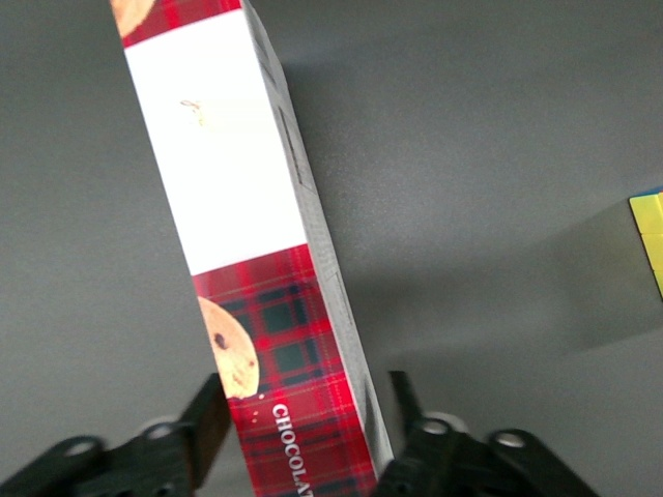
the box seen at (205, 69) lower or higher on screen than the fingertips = Higher.
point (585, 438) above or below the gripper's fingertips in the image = Below.
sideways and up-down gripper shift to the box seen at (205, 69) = 2.7 cm left, 11.4 cm up.
